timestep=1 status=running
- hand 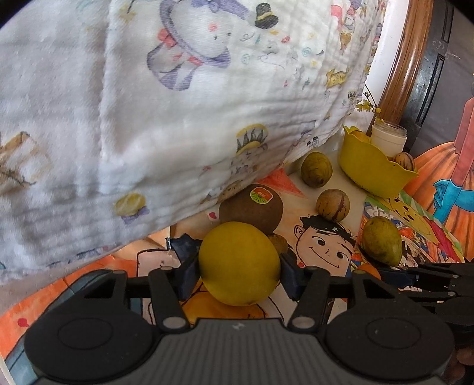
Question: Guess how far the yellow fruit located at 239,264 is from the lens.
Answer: The yellow fruit located at 239,264 sits about 11.9 cm away.

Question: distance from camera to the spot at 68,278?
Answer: The depth is 10.8 cm.

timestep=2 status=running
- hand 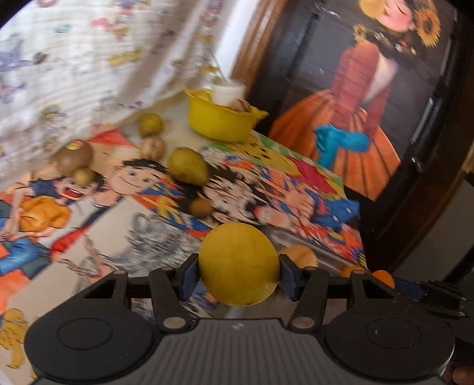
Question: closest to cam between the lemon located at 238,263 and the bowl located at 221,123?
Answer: The lemon is nearer the lens.

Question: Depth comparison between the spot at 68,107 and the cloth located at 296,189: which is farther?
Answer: The more distant is the cloth located at 296,189.

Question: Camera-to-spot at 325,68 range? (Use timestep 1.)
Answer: Estimated at 14.5 cm.

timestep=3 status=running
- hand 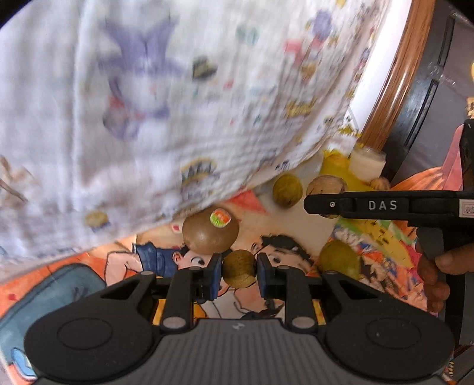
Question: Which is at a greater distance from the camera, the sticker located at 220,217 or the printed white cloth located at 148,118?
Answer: I think the sticker.

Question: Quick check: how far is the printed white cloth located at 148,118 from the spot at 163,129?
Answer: I'd say 1.3 cm.

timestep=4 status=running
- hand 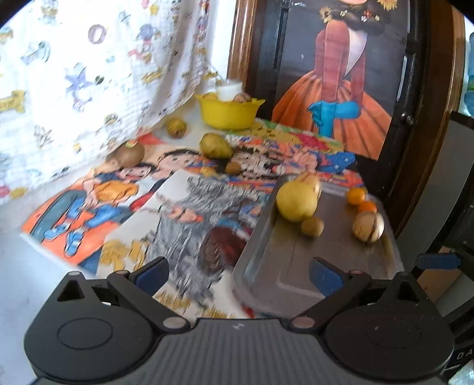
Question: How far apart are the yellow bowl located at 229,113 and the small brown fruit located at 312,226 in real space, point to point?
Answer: The distance is about 44.9 cm.

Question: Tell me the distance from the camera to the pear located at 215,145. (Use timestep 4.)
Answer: Estimated at 43.2 cm.

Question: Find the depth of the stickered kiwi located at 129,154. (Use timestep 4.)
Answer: The camera is 35.8 cm from the stickered kiwi located at 129,154.

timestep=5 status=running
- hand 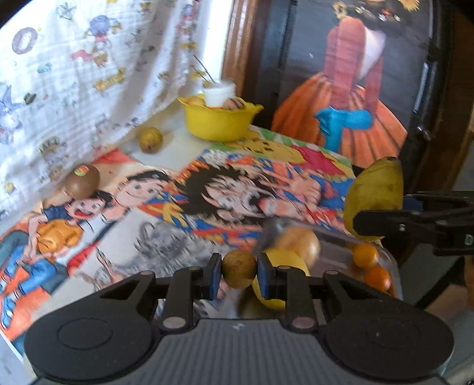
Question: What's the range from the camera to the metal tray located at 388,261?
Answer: Its depth is about 25.5 cm.

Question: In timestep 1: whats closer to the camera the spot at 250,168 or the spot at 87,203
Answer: The spot at 87,203 is closer to the camera.

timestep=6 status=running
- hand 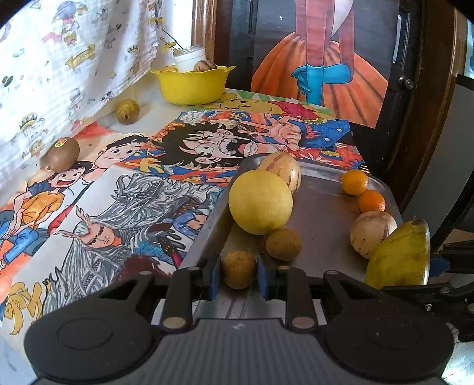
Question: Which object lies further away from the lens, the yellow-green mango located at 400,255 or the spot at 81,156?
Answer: the spot at 81,156

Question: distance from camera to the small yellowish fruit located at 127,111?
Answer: Roughly 38.6 cm from the viewpoint.

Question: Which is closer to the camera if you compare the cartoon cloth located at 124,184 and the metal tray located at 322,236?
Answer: That would be the metal tray.

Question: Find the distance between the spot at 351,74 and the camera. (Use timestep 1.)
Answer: About 27.9 cm from the camera.

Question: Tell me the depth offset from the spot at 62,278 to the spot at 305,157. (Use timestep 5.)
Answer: Roughly 39.9 cm farther from the camera.

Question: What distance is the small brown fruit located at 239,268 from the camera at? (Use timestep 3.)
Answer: That's 13.0 cm.

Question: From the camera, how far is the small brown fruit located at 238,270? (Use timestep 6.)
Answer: The small brown fruit located at 238,270 sits about 14.0 cm away.

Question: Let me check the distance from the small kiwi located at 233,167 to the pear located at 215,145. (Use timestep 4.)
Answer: Around 7.3 cm, point to point.

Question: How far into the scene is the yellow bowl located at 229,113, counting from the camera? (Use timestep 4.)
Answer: 59.4 cm, roughly.

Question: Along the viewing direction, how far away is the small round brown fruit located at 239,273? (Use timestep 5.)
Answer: About 13.3 cm from the camera.

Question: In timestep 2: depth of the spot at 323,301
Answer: Roughly 7.0 cm from the viewpoint.

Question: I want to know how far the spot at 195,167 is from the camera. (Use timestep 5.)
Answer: I'd estimate 42.1 cm.

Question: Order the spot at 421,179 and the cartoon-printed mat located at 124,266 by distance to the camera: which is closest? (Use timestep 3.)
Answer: The cartoon-printed mat located at 124,266 is nearer the lens.

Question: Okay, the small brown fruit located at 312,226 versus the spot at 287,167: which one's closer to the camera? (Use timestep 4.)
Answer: That's the small brown fruit located at 312,226.

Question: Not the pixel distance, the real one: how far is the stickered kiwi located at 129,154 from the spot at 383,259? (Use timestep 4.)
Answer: It's about 44.8 cm.

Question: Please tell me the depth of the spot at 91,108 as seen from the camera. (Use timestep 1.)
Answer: I'd say 5.2 cm.

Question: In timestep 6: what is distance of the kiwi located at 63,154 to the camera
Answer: 24.3 cm.

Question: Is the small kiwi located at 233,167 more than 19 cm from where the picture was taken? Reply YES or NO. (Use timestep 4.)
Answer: YES

